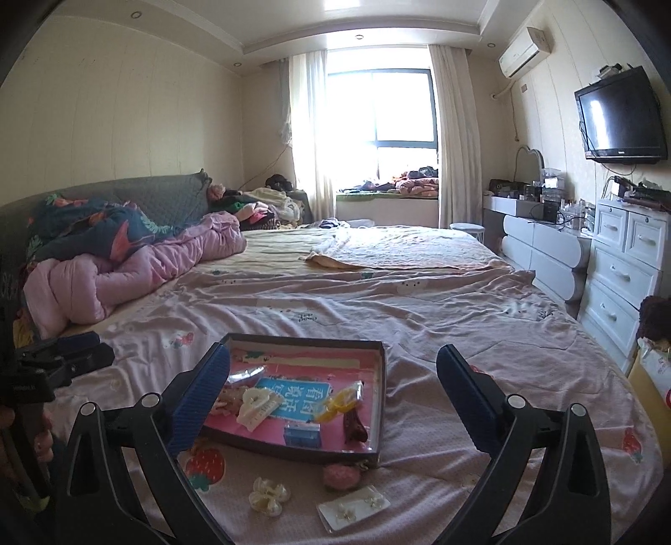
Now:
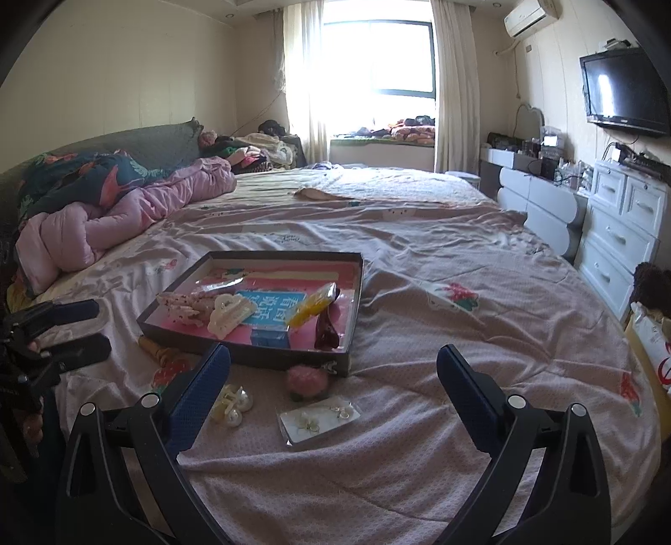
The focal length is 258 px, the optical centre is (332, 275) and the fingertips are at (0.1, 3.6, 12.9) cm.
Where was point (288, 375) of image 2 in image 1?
[324, 473]
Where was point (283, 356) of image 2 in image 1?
[318, 455]
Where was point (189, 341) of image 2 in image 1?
[220, 435]
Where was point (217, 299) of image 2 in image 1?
[246, 393]
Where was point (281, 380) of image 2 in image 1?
[316, 473]
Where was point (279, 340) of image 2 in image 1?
[312, 439]
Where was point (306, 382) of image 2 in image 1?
[342, 479]
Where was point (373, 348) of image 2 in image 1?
[398, 439]
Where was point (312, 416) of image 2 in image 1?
[348, 507]
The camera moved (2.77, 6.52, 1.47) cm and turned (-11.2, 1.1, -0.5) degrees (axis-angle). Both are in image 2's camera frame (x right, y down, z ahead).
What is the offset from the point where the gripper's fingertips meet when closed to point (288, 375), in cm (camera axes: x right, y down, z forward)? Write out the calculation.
In image 1: (324, 473)
Lens distortion: significant, but it mostly cancels in the depth
Corrected for the turn = (324, 473) rotated by (11.2, -1.1, 0.5) degrees = (319, 403)
Parallax in x = 319 - 288 = 31 px
Pixels from centre = 319 - 332 = -13 px
Depth = (focal length * move right - pixels from centre * move ahead) / parallax = (258 * 2.77 - (-13) * 1.47) / 31 = (714.66 - (-19.11)) / 31 = 733.77 / 31 = 23.7 cm
Right of the camera: about -4.3 cm
Down from the camera: about 9.8 cm
From the fingertips = (right, down, depth) - fingertips = (-4.3, 9.8, 23.7) - (0.1, 3.6, 12.9) = (-4.4, 6.2, 10.8) cm
Would the fingertips close on that exact spot? no
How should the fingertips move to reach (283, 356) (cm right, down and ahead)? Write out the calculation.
In image 1: (318, 455)
Lens distortion: too large to triangulate
Depth by eye: about 24.9 cm
Right of the camera: about -5.0 cm
Down from the camera: about 8.2 cm
From the fingertips = (right, down, depth) - fingertips = (-5.0, 8.2, 24.9) - (0.1, 3.6, 12.9) = (-5.1, 4.6, 12.0) cm
Would the fingertips close on that exact spot? no
